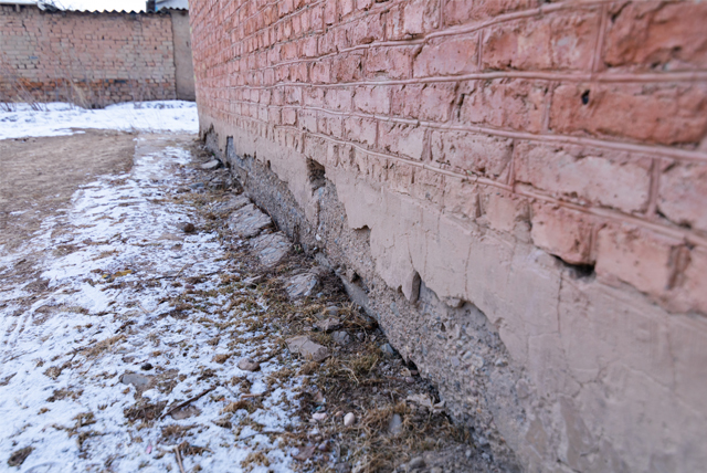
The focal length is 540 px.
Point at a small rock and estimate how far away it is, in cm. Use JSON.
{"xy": [307, 348], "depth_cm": 128.4}
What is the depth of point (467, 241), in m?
0.938
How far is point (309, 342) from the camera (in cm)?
130.6
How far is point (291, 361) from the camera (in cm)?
125.6
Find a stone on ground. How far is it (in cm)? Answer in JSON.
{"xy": [249, 221], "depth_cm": 216.9}
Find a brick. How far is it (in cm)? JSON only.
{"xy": [586, 175], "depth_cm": 73.1}
